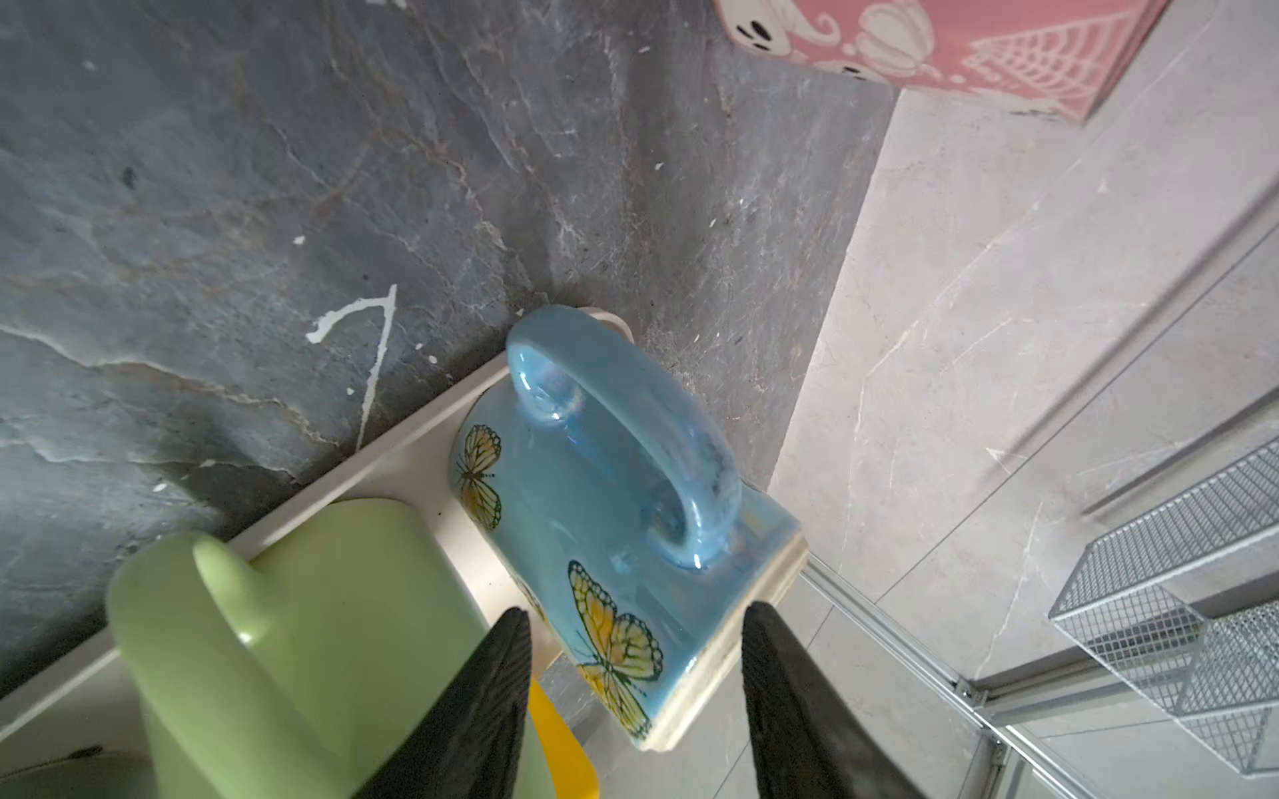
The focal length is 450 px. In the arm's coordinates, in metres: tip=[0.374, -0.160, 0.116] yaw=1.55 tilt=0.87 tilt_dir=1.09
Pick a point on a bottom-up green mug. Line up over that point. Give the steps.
Bottom-up green mug: at (277, 634)
Going straight down, the gripper lands at: (395, 377)
Gap right in the picture ≈ -0.058 m
Gap up in the picture ≈ -0.022 m
Picture right, in the arm's axes = (cos(yaw), sin(yaw)) = (cos(1.55), sin(1.55)) = (0.021, 1.000)
Picture up, in the arm's axes = (-sin(yaw), cos(yaw)) = (-1.000, 0.021)
Move = gap right × picture right + gap up × picture up = -0.058 × (0.021, 1.000) + (-0.022) × (-1.000, 0.021) = (0.021, -0.058) m
Target = tip + move = (0.374, -0.160) + (0.021, -0.058) = (0.395, -0.218) m
Distance to move = √(0.021² + (-0.058)²) = 0.062 m
Lined up before moving (within 0.02 m)? 0.062 ≥ 0.02, so no
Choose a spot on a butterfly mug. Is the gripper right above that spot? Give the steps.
Butterfly mug: at (601, 489)
Going straight down, the gripper lands at: (395, 377)
Gap right in the picture ≈ 0.025 m
Gap up in the picture ≈ -0.018 m
Picture right, in the arm's axes = (cos(yaw), sin(yaw)) = (cos(1.55), sin(1.55)) = (0.021, 1.000)
Picture up, in the arm's axes = (-sin(yaw), cos(yaw)) = (-1.000, 0.021)
Move = gap right × picture right + gap up × picture up = 0.025 × (0.021, 1.000) + (-0.018) × (-1.000, 0.021) = (0.019, 0.025) m
Target = tip + move = (0.374, -0.160) + (0.019, 0.025) = (0.393, -0.135) m
Distance to move = √(0.019² + 0.025²) = 0.031 m
Lined up (within 0.02 m)? 0.031 ≥ 0.02, so no
